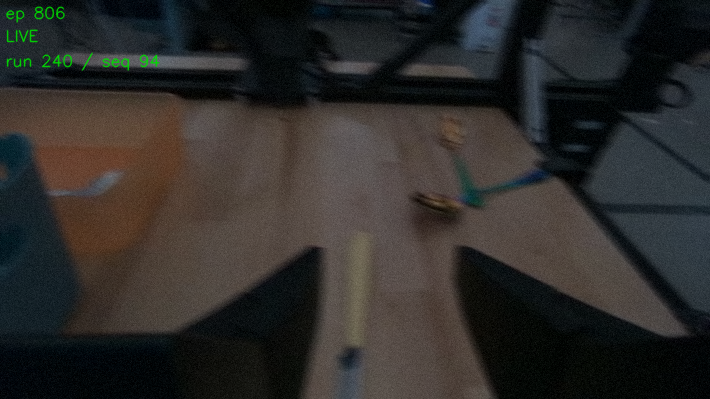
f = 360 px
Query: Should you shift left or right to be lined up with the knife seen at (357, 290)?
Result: left
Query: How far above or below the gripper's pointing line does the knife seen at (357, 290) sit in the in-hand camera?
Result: down: 4.3 in
